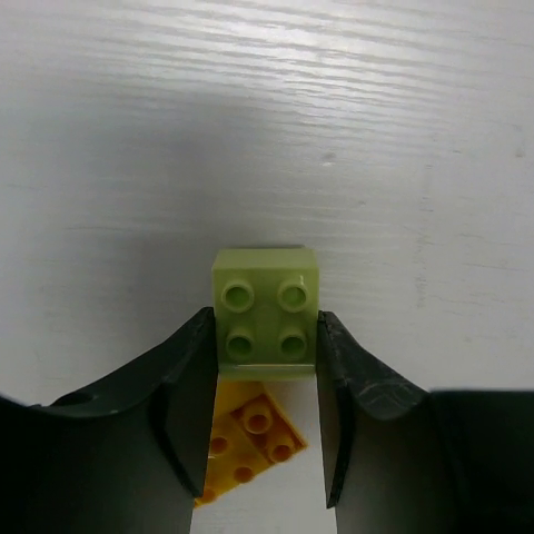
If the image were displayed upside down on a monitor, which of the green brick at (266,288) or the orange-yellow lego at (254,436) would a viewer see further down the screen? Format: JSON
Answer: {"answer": "the green brick"}
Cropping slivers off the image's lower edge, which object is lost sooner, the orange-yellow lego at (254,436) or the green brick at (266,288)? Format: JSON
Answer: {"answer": "the orange-yellow lego"}
